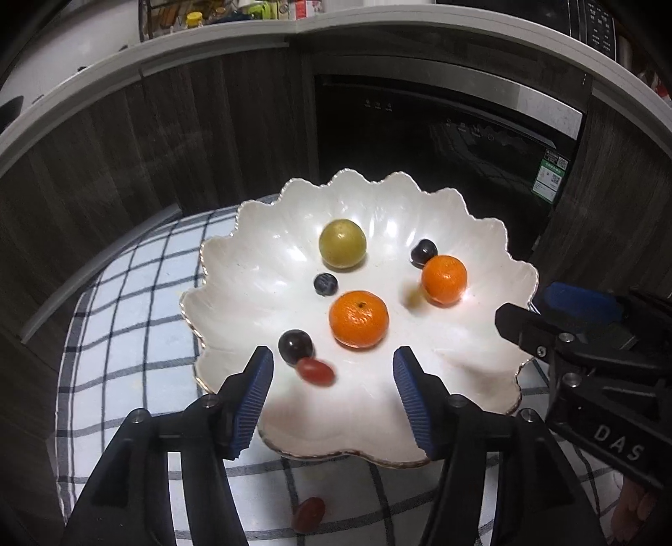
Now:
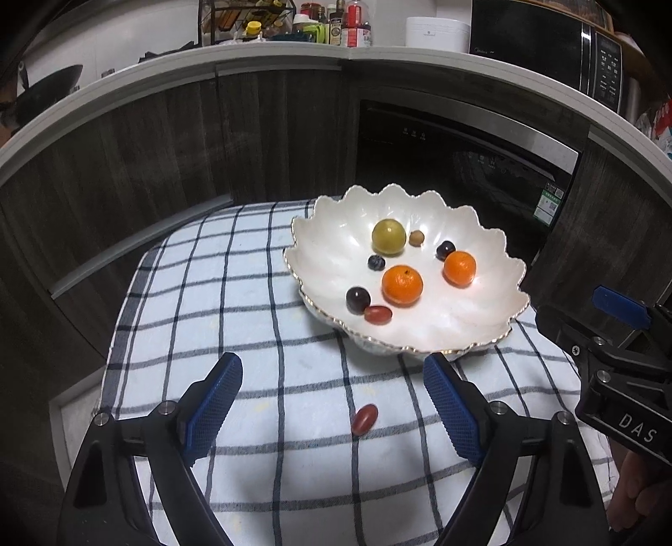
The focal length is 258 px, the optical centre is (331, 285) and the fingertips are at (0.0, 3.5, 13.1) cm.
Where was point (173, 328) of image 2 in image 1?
[103, 390]
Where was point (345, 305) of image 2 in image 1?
[279, 356]
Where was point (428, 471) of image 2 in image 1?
out of view
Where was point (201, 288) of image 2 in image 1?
[126, 337]
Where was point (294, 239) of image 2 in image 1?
[203, 270]
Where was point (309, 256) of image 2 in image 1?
[229, 289]
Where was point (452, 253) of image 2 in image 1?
[433, 259]
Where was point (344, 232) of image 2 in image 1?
[283, 244]
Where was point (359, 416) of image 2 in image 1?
[303, 510]
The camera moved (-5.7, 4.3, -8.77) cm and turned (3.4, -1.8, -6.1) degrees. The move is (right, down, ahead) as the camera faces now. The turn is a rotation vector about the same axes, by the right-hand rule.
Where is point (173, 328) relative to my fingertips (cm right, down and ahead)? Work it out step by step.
Match in image 1: (103, 390)
Lens distortion: too large to triangulate
Depth by eye ~ 26.2 cm
Right of the camera ~ -18.8 cm
Down from the camera ~ 5.0 cm
From the fingertips = (right, down, depth) - fingertips = (-18.8, 5.0, 26.2) - (0.0, 3.5, 13.1) = (-18.8, 1.5, 13.1) cm
Between the fingers? no
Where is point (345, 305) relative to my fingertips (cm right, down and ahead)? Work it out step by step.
Match in image 1: (279, 356)
Lens distortion: small
With the camera's turn undone = (279, 356) rotated by (-3.4, 1.8, 6.1) degrees = (278, 367)
Disparity in x = 278 - 345 = -67 px
Pixels from centre = 278 - 331 = -53 px
Depth = (focal length * move right - pixels from centre * move ahead) / disparity = (258 * (-5.7) - (-53) * (-8.77)) / (-67) = (-1470.6 - 464.81) / (-67) = -1935.41 / (-67) = 28.9 cm
Right of the camera = (x - centre x) * depth / focal length = (345 - 331) * 28.9 / 258 = 1.6 cm
Down from the camera = (y - centre y) * depth / focal length = (305 - 285) * 28.9 / 258 = 2.2 cm
From the fingertips = (right, down, depth) - fingertips = (1.6, 2.2, 28.9) - (0.0, 3.5, 13.1) = (1.6, -1.3, 15.8) cm
Between the fingers? no
